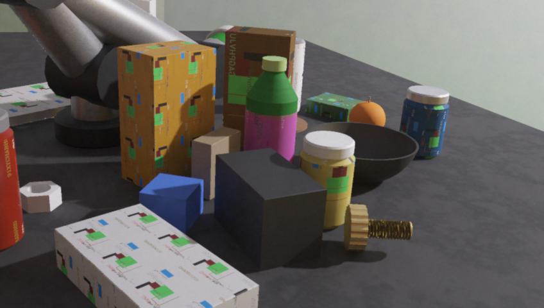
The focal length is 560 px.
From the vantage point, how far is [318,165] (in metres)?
0.584

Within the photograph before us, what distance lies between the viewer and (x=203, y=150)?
646 millimetres

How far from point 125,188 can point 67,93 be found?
0.209 m

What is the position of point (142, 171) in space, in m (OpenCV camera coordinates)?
(-0.158, 0.021, 0.676)

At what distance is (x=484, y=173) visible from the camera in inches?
31.52

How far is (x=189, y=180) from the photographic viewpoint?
0.617 meters

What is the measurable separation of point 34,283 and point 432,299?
35.4cm

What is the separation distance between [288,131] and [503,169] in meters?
0.348

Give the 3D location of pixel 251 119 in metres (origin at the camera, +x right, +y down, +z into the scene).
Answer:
(-0.026, -0.043, 0.692)

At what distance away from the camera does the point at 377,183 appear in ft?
2.442

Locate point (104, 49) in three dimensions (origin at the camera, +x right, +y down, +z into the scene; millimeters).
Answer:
(-231, -145, 769)

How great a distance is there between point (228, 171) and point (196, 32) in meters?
1.324

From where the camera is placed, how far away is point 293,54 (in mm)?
824

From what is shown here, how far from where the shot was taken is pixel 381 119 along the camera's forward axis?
90.1cm

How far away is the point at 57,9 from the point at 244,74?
0.260 m

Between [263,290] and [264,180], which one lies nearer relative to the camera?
[263,290]

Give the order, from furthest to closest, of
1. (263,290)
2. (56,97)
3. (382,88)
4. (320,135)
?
(382,88) > (56,97) > (320,135) > (263,290)

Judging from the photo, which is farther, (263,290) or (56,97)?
(56,97)

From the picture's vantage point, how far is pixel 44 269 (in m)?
0.511

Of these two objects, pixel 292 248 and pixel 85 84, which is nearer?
pixel 292 248

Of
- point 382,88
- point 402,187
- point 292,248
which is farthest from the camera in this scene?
point 382,88

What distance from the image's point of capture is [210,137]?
2.175ft

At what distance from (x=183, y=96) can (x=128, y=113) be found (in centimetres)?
6.9
